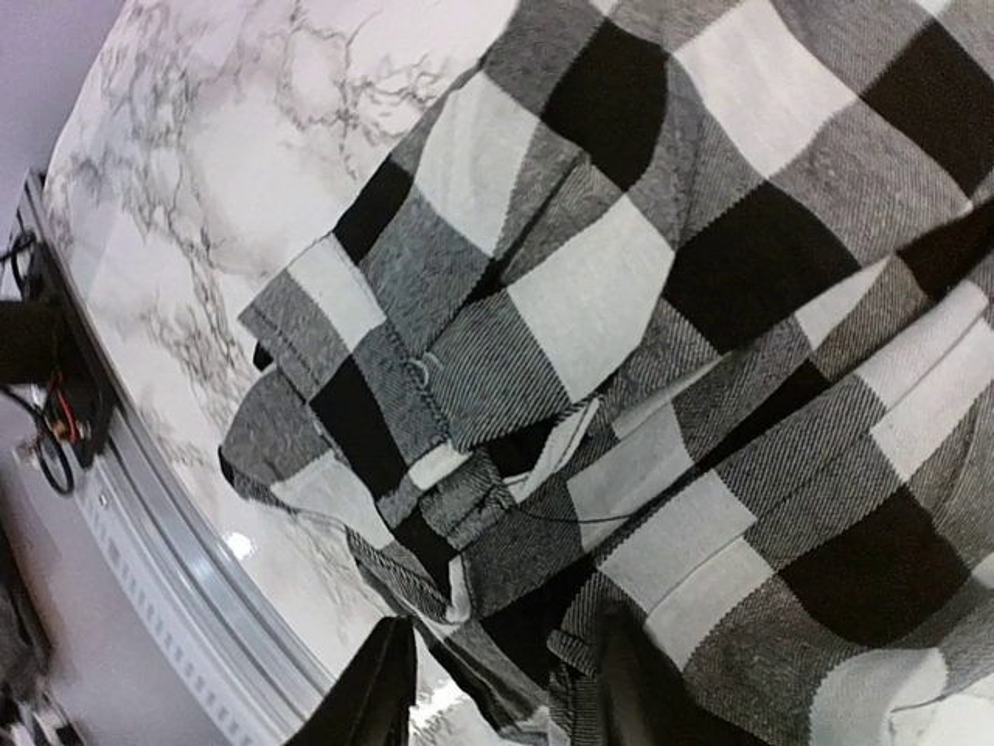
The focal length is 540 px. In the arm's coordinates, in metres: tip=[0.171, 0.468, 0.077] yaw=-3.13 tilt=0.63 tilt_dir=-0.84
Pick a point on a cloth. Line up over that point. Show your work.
Cloth: pixel (640, 341)
Going straight down, the gripper lands at: (564, 562)
Error right in the image ~ 0.021 m
Error up in the image ~ 0.058 m
Image right, in the arm's axes = (cos(yaw), sin(yaw)) = (cos(-3.13), sin(-3.13)) = (-1.000, -0.012)
Image up, in the arm's axes = (-sin(yaw), cos(yaw)) = (0.012, -1.000)
Move = error right * image right + error up * image up = 0.021 * (-1.000, -0.012) + 0.058 * (0.012, -1.000) = (-0.020, -0.058) m
Goal = tip + move = (0.171, 0.468) + (-0.020, -0.058) = (0.151, 0.410) m
Length of the move = sqrt((-0.020)**2 + (-0.058)**2) = 0.061 m
Lined up already (within 0.02 m)? 0.061 >= 0.02, so no
